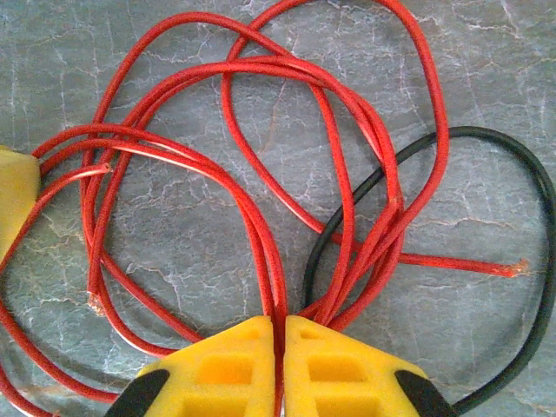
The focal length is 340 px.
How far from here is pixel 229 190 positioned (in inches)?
4.29

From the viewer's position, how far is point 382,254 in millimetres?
103

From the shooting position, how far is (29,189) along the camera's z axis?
119mm

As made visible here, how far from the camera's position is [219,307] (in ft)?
0.379

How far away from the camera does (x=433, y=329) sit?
0.347 ft

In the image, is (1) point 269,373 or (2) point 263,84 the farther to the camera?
(2) point 263,84

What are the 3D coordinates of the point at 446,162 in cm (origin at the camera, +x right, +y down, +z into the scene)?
(5.0, -1.3, 10.3)

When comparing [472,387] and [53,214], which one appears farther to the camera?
[53,214]

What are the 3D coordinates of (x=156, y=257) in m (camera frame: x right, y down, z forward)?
(-0.044, 0.018, 0.119)

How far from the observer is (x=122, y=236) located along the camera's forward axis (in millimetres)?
122

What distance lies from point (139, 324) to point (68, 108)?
8.5cm

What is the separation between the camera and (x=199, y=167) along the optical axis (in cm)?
11.1

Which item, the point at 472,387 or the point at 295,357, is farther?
the point at 472,387

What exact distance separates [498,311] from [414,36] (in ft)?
0.293

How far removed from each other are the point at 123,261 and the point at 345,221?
0.261ft

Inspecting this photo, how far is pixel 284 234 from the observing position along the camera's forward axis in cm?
11.4

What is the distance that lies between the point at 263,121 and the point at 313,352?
0.076 m
